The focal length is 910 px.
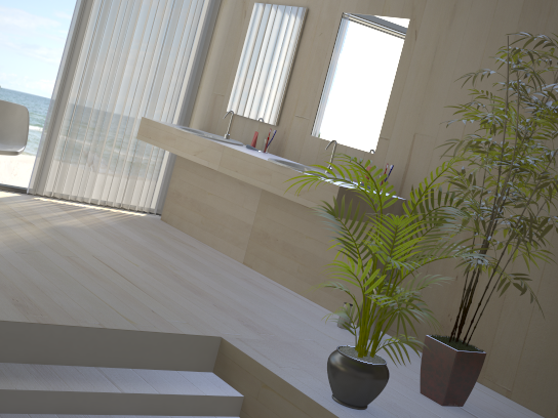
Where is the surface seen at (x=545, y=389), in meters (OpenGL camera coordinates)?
(1.27, -0.86, -4.55)

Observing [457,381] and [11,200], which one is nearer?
[457,381]

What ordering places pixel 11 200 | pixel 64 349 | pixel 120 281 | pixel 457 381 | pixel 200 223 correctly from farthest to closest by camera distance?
pixel 200 223
pixel 11 200
pixel 120 281
pixel 457 381
pixel 64 349

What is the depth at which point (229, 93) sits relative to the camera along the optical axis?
701 centimetres

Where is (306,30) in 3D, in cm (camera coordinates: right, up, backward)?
(19, 127, -636)

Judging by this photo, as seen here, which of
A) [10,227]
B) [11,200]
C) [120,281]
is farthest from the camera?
[11,200]

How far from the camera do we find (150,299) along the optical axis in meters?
4.67

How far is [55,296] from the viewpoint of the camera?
4244 mm

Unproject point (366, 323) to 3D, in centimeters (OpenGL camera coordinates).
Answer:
(36, -46, -380)

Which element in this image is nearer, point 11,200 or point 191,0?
point 11,200

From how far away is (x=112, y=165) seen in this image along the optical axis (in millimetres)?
6999

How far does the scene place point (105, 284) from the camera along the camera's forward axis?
4.72 metres

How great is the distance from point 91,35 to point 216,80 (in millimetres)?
1093

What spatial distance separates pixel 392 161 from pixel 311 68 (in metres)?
1.10

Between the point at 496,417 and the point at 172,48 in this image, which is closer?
the point at 496,417

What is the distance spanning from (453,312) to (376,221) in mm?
1601

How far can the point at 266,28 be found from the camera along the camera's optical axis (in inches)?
264

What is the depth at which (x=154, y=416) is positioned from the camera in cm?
388

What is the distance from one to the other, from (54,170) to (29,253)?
190 cm

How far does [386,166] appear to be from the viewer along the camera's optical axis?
5398mm

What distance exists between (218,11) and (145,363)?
3.92 metres

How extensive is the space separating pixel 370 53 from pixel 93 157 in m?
2.34

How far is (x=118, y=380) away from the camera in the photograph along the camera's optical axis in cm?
390
